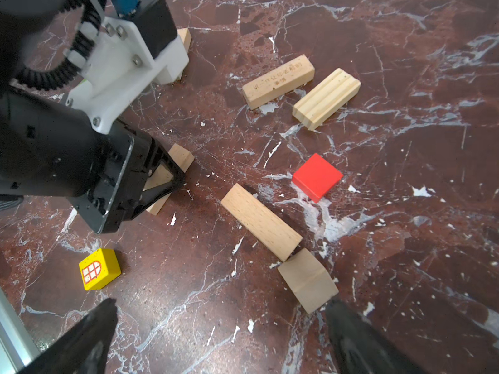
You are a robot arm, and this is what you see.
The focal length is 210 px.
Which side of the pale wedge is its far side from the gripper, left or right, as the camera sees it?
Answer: Right.
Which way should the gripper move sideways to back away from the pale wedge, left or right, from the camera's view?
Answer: Left.
